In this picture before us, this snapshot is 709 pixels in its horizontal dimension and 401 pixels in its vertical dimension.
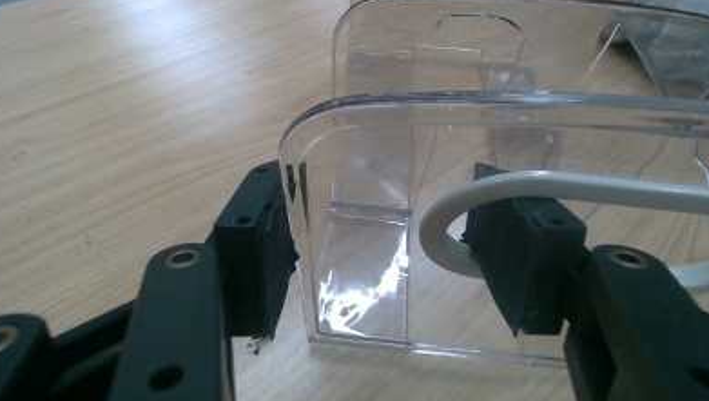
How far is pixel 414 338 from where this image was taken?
0.188 metres

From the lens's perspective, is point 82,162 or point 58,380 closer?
point 58,380

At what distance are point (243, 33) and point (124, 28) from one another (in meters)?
0.102

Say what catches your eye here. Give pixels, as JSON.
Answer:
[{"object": "tall end panel", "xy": [479, 49]}, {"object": "white cable", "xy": [553, 191]}]

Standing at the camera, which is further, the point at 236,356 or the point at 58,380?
the point at 236,356

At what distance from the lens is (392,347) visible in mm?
185

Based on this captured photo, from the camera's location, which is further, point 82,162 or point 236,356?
point 82,162

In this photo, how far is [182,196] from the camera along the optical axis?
0.231 m

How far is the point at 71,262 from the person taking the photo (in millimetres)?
205

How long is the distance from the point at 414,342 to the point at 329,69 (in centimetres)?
21.2

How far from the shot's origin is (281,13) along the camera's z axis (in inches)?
13.88

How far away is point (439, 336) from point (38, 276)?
8.01 inches

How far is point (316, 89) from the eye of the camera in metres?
0.292

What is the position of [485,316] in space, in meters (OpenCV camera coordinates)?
(0.065, 0.058, 0.195)

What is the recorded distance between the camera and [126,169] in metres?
0.242

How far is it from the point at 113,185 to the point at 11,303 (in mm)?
76

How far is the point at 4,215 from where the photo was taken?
22.0cm

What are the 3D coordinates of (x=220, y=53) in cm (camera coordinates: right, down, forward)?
(-10.8, -11.8, 31.5)
